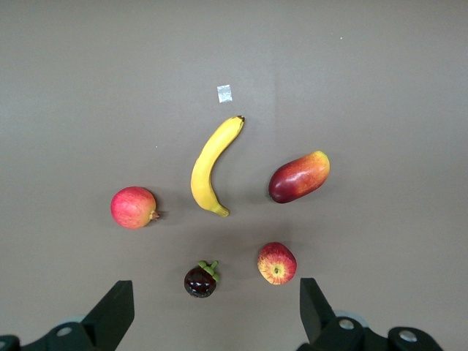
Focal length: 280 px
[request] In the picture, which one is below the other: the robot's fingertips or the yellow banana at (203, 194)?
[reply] The robot's fingertips appear below the yellow banana at (203, 194) in the picture.
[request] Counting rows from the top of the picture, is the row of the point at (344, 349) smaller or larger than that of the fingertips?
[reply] The row number is larger for the point at (344, 349).
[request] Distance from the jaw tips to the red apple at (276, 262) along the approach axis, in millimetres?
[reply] Roughly 331 mm ahead of the tips.
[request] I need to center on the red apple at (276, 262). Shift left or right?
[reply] Right, I think.
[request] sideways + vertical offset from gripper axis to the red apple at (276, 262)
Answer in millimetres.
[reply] You'd move 82 mm to the right and 117 mm down.
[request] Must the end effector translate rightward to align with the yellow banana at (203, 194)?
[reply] Nope.
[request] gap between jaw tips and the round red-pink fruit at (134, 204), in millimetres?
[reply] approx 376 mm
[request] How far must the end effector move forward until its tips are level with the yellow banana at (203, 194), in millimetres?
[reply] Approximately 361 mm.
